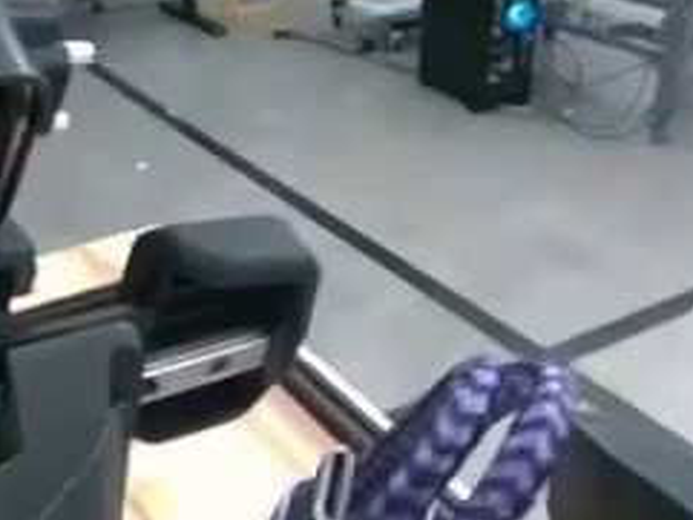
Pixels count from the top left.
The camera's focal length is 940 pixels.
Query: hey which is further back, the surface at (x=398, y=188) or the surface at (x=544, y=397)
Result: The surface at (x=398, y=188).
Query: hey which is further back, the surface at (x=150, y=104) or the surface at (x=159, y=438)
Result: The surface at (x=150, y=104).
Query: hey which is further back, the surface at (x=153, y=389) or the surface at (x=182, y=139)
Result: The surface at (x=182, y=139).
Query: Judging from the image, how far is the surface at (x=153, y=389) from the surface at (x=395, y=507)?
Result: Around 4.8 inches.
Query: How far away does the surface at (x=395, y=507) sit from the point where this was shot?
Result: Around 3.7 inches.
